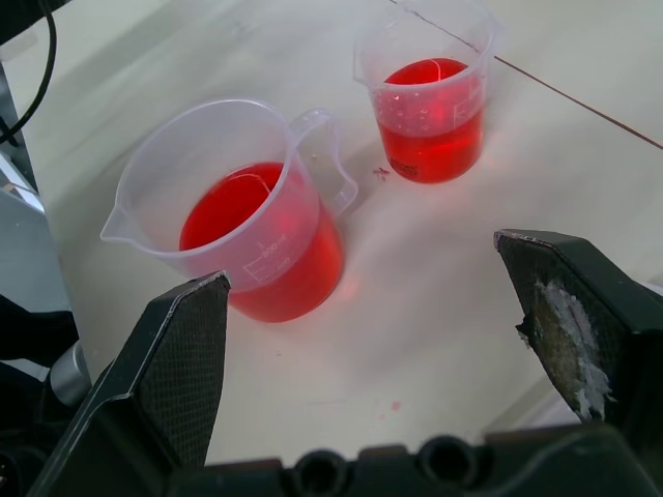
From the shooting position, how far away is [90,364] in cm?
26.3

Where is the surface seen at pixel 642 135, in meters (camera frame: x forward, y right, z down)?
(0.245, 0.192, -0.068)

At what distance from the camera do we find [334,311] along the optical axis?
234 millimetres

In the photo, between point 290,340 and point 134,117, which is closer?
point 290,340

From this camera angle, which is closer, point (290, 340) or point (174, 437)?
point (174, 437)

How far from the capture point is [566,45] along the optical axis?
294 millimetres

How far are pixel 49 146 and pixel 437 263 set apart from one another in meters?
0.38

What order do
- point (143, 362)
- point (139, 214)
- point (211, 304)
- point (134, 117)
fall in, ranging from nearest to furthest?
point (143, 362) < point (211, 304) < point (139, 214) < point (134, 117)

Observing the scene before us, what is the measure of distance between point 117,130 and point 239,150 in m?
0.21

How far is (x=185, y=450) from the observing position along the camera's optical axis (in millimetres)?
68

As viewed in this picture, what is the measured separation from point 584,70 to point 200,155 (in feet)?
0.86

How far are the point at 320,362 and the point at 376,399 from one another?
0.04m

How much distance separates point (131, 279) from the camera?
11.23 inches

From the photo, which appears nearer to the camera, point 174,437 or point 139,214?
point 174,437

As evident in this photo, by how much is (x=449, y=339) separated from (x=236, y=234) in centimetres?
12.3

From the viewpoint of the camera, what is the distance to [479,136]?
251mm

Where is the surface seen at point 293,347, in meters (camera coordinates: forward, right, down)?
(0.228, -0.018, 0.055)

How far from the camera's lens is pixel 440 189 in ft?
0.85

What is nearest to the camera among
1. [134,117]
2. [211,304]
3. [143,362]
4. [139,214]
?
[143,362]

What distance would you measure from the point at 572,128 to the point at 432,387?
187 millimetres

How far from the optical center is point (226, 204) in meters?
0.24

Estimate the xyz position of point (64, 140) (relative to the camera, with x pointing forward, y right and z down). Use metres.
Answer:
(0.386, -0.249, -0.103)

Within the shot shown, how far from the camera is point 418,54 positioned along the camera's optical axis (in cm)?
31.4
